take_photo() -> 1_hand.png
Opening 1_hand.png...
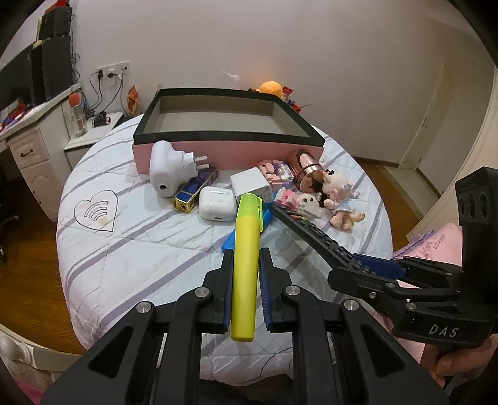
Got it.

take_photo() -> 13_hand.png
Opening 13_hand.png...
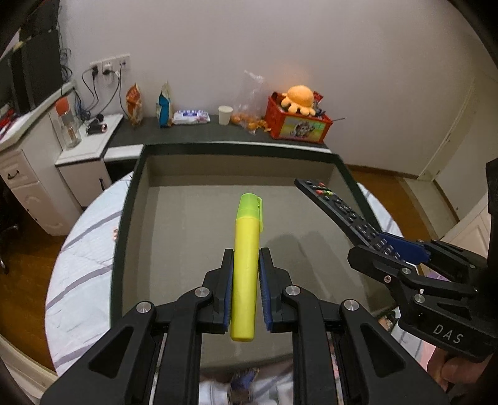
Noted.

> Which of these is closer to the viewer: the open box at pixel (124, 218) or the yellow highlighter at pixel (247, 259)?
the yellow highlighter
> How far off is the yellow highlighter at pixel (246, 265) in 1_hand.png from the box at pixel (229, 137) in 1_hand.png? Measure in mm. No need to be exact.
180 mm
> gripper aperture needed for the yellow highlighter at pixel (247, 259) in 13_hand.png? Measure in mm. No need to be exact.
14 mm
